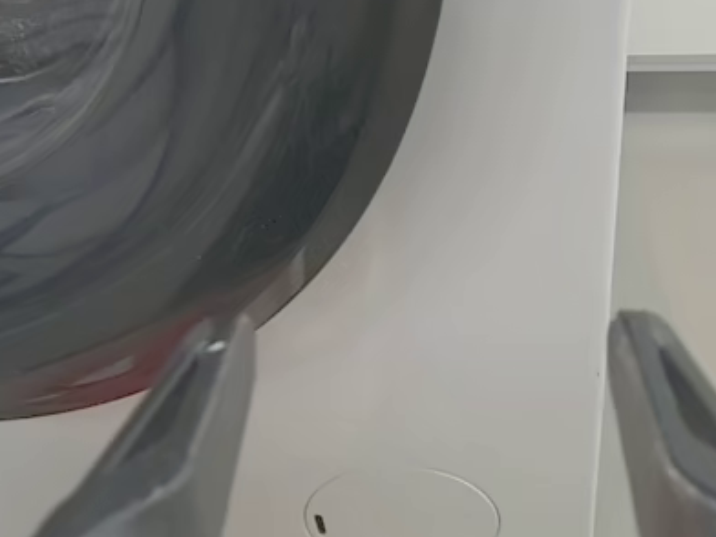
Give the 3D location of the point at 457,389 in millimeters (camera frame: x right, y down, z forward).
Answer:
(50, 62, 456)

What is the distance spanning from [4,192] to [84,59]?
0.067 metres

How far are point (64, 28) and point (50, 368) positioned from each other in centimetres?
14.6

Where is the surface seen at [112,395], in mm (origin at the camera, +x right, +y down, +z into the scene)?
(-114, 59, 433)

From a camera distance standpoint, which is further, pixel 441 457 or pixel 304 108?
pixel 441 457

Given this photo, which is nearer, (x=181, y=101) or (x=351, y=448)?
(x=181, y=101)

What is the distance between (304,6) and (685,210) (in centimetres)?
68.7

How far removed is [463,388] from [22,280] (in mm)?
209

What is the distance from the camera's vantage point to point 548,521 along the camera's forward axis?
516mm

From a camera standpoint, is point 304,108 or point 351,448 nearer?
point 304,108

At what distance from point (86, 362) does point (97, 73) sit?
0.415ft

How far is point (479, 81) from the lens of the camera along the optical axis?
0.355 m

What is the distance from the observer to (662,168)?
98.4 centimetres

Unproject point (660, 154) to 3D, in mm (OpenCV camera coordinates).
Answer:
(345, -132, 1011)

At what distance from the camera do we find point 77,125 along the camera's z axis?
1.247 ft

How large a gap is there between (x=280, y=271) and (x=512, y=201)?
0.339ft

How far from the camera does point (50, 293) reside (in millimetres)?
400

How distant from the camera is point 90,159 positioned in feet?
1.243

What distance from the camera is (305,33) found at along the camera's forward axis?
12.96 inches

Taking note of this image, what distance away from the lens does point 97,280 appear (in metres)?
0.394

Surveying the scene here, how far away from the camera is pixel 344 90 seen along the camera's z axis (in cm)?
33.8
